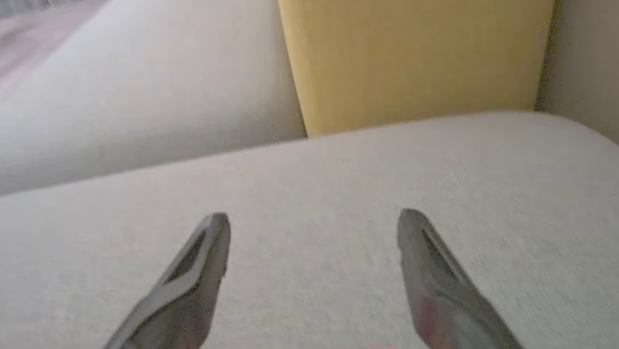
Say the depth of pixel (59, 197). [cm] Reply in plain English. It's roughly 43.1 centimetres from the lens.
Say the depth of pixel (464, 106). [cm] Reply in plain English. It's roughly 53.3 centimetres from the lens.
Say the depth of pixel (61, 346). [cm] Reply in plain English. It's roughly 26.1 centimetres from the lens.
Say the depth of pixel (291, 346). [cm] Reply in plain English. It's roughly 24.0 centimetres from the lens.
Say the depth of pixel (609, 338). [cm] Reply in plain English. It's roughly 22.1 centimetres from the lens.
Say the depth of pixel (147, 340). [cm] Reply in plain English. It's roughly 7.2 centimetres from the lens.
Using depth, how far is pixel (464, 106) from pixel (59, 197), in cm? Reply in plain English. Best guess: 48.0 centimetres.
